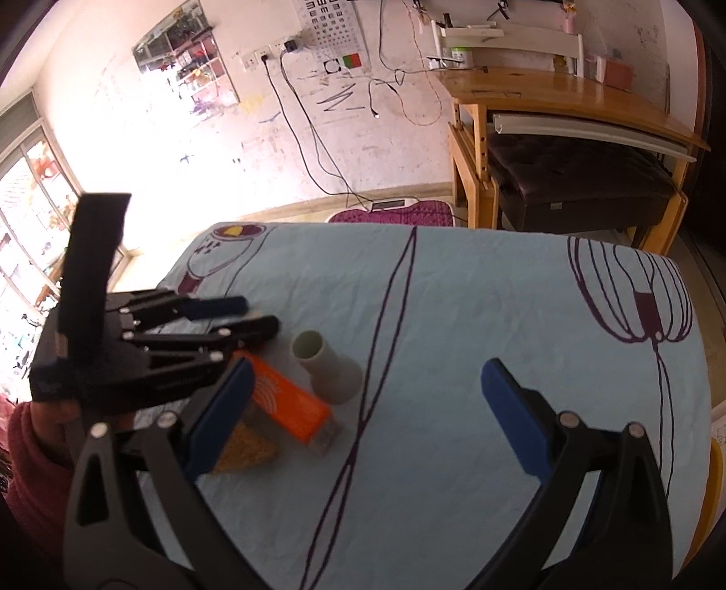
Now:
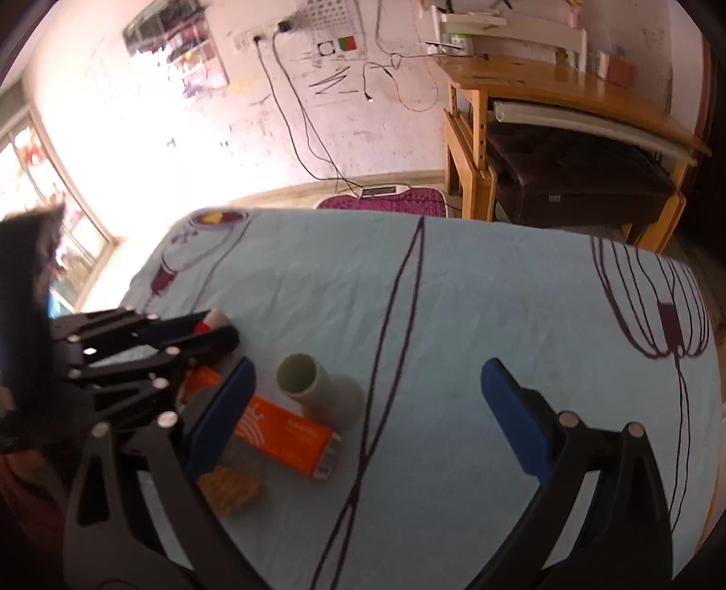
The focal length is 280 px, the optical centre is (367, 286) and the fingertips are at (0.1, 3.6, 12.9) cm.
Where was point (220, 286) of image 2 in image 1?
[242, 289]
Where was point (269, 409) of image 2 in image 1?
[283, 382]
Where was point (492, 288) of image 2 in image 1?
[471, 284]
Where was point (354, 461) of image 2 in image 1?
[353, 427]
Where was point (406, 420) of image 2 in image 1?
[396, 392]
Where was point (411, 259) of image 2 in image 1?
[404, 262]
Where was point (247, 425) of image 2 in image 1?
[265, 394]
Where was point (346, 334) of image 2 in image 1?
[349, 323]
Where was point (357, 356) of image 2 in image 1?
[358, 341]
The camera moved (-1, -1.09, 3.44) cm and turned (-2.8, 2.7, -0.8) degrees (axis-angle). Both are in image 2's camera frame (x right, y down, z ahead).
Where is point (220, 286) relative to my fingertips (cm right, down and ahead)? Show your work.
In image 1: (242, 289)
Lens distortion: large, but it mostly cancels out here
With the camera's turn undone = (242, 289) rotated by (2.8, -2.7, 0.8) degrees = (226, 273)
Parallax in y = 273 - 286 = -13 px
Pixels from centre = 273 - 286 = -13 px
Depth = (focal length · move down - pixels from centre · move ahead) / parallax = (280 · (-1.09) - (-13) · 3.44) / (-13) = (-305.2 - (-44.72)) / (-13) = -260.48 / (-13) = 20.0 cm
Right of the camera ≈ -11.7 cm
Down from the camera ≈ 0.0 cm
Offset = (right, down, depth) - fingertips = (-11.7, 0.0, 20.0) - (0.1, 3.6, 12.9) = (-11.8, -3.6, 7.1) cm
Would the fingertips close on that exact spot? no
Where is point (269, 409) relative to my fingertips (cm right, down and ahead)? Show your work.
In image 1: (283, 382)
Lens distortion: too large to triangulate
Depth by eye ≈ 11.5 cm
Right of the camera ≈ -4.5 cm
Down from the camera ≈ 5.7 cm
Offset = (right, down, depth) - fingertips = (-4.5, 5.7, 11.5) - (0.1, 3.6, 12.9) = (-4.6, 2.1, -1.4) cm
Would the fingertips close on that exact spot? maybe
